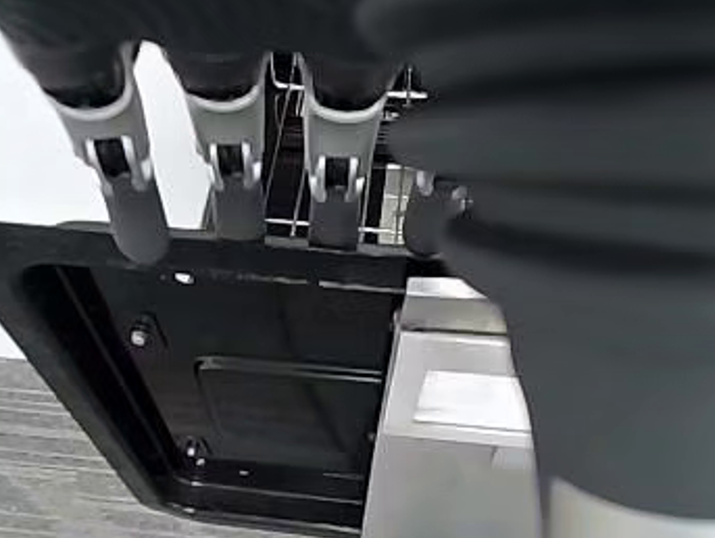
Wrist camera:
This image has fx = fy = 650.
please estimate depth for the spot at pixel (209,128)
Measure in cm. 16 cm
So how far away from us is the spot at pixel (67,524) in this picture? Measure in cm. 71 cm
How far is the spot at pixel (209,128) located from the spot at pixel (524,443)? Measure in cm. 16 cm
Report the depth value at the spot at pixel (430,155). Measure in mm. 68 mm
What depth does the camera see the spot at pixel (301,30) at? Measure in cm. 8 cm
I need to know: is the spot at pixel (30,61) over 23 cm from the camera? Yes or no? no
